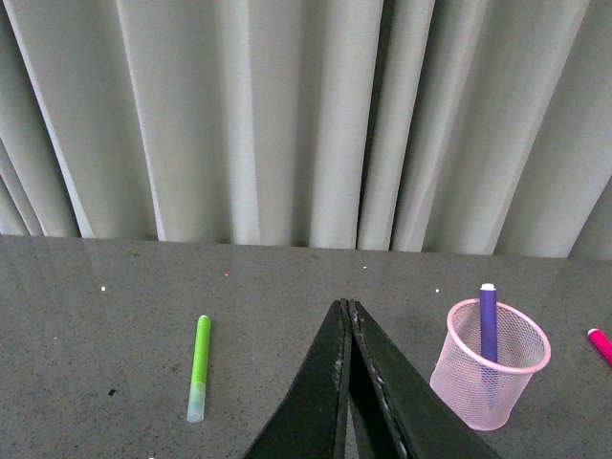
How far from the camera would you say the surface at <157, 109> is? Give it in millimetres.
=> 511 mm
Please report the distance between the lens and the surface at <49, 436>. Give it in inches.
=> 13.5 in
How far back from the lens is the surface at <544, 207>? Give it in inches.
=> 24.9 in
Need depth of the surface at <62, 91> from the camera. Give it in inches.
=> 19.5 in
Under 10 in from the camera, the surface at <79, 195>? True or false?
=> false
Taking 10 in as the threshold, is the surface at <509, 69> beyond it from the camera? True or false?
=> true
